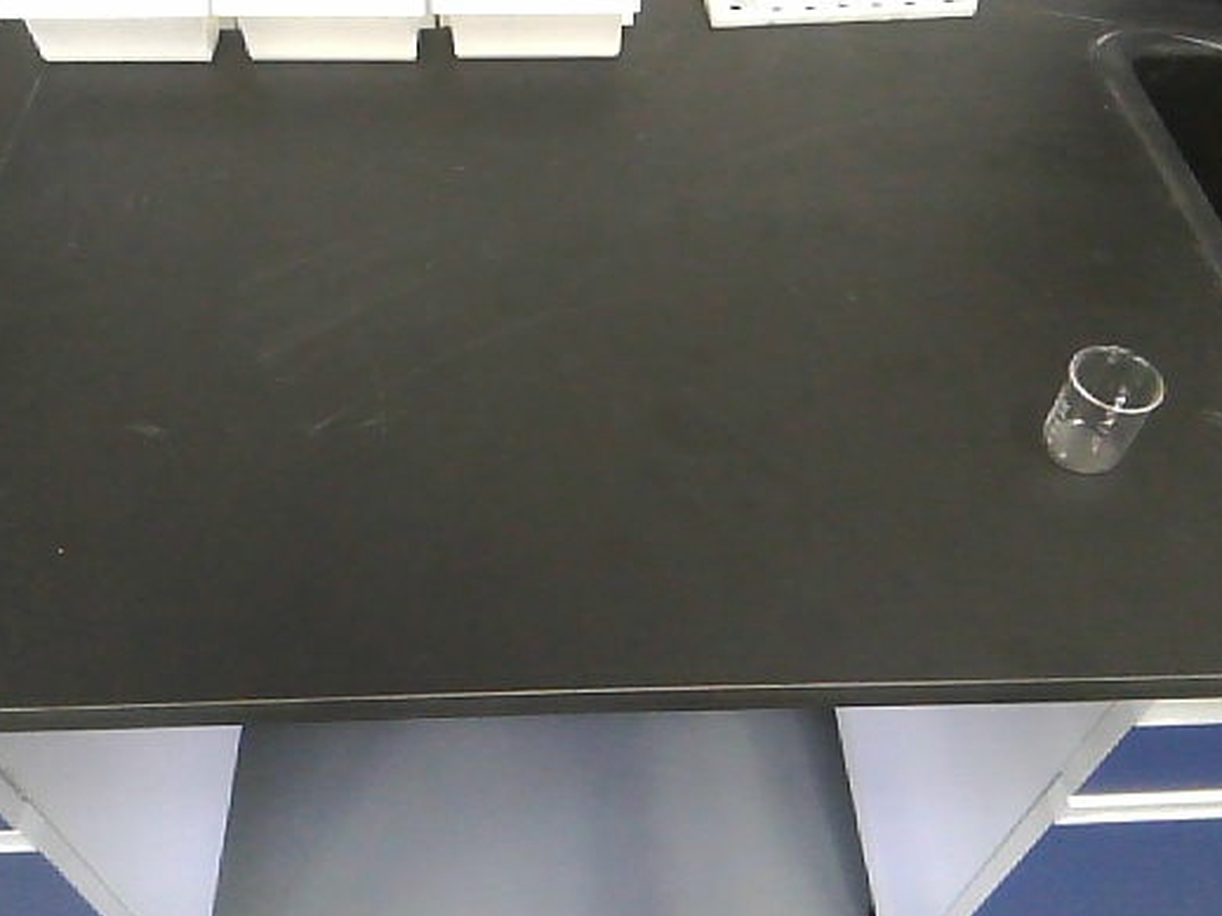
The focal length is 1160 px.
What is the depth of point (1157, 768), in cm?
72.4
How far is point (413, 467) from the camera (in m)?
0.65
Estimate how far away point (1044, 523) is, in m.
0.63
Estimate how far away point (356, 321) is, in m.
0.73
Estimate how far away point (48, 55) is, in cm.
89.7
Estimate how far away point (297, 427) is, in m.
0.67
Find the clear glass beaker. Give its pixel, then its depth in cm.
(1091, 425), 66.1 cm
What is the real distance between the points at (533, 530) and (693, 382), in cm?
14.3
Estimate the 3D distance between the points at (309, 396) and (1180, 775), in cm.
59.0
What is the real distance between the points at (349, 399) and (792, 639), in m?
0.29
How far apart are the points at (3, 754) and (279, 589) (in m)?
0.25
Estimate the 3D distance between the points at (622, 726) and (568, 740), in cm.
6.7
